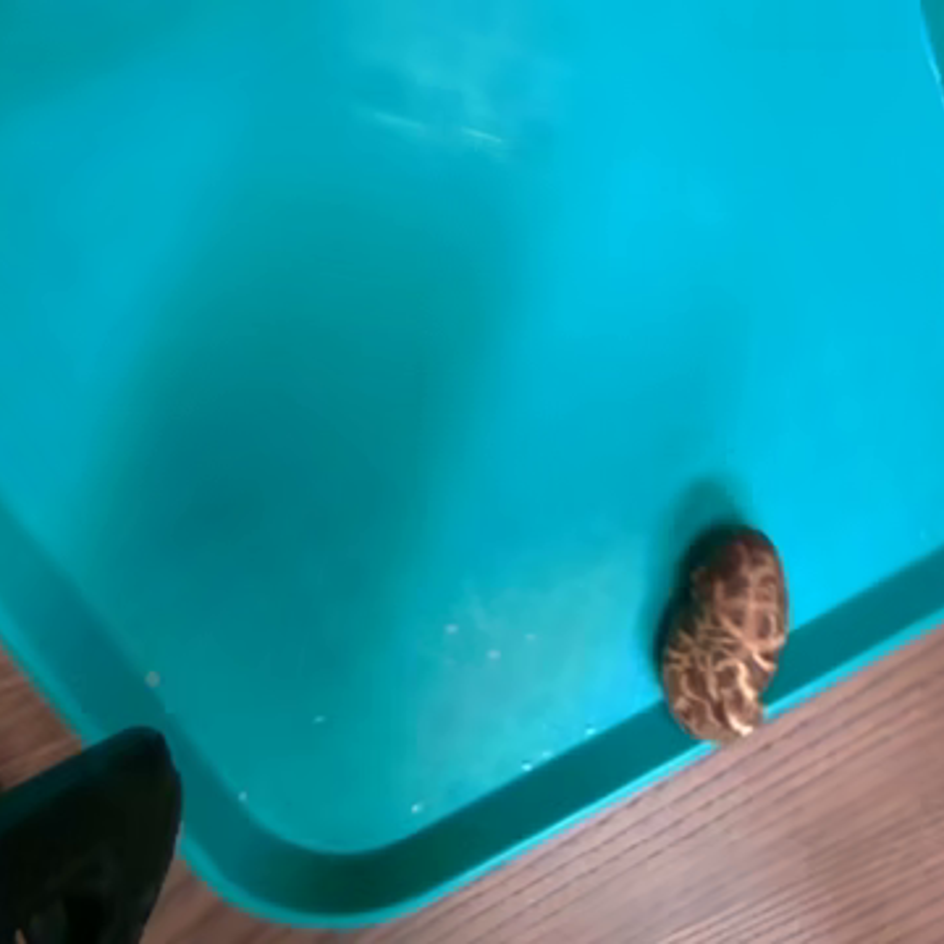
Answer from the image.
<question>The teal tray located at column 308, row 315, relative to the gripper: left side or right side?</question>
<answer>left</answer>
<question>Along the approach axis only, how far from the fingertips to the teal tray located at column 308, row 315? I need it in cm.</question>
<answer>14.3</answer>
